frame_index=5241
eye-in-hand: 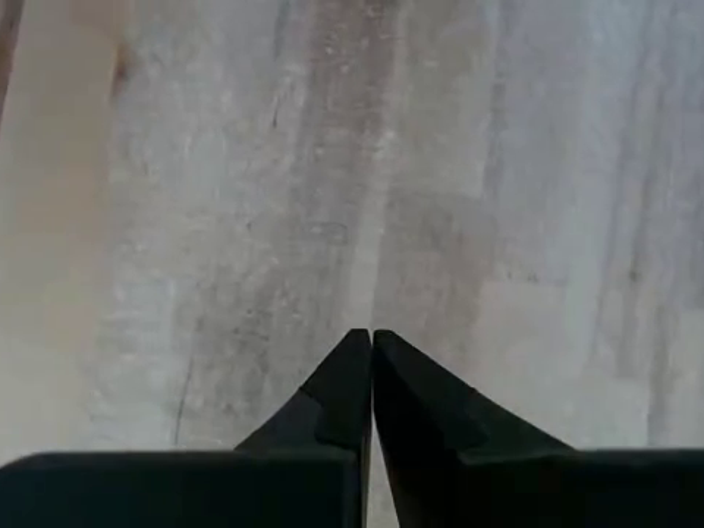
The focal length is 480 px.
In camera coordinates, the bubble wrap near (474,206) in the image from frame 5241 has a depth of 8.1 inches.
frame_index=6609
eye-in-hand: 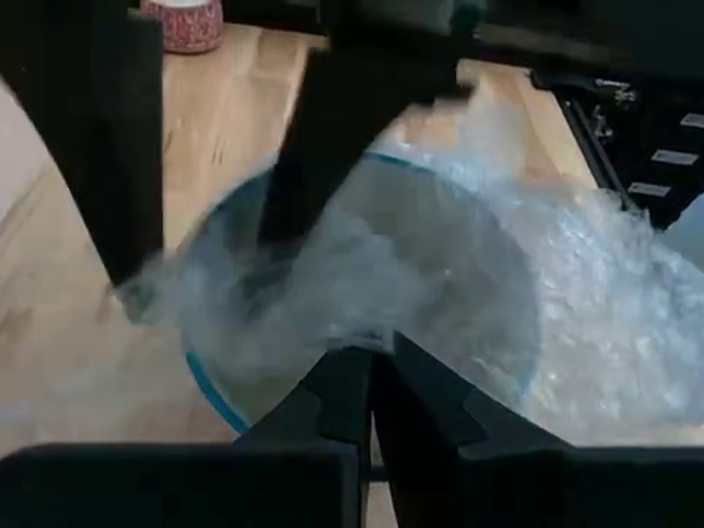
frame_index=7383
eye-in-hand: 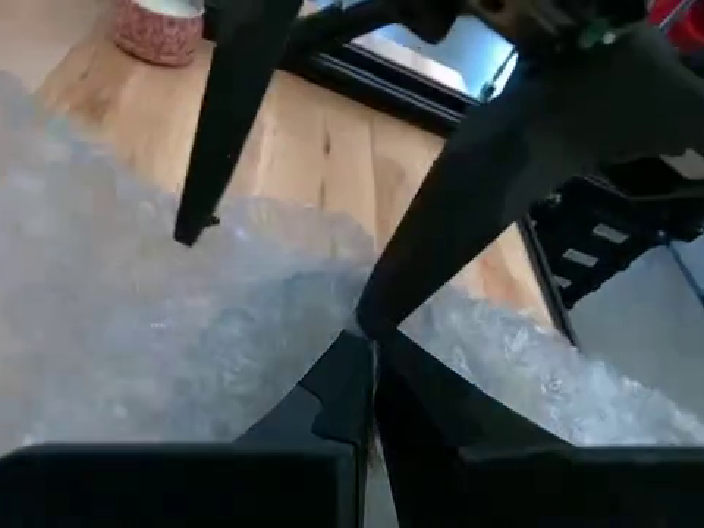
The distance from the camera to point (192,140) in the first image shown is 7.8 inches.
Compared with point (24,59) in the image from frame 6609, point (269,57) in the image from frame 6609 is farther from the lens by 9.5 inches.
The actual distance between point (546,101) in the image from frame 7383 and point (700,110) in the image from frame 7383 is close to 1.4 inches.
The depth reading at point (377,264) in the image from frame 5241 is 7.9 inches.
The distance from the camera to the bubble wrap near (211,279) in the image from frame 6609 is 4.7 inches.
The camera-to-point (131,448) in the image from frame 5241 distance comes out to 7.5 inches.
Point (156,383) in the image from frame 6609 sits 6.9 inches from the camera.
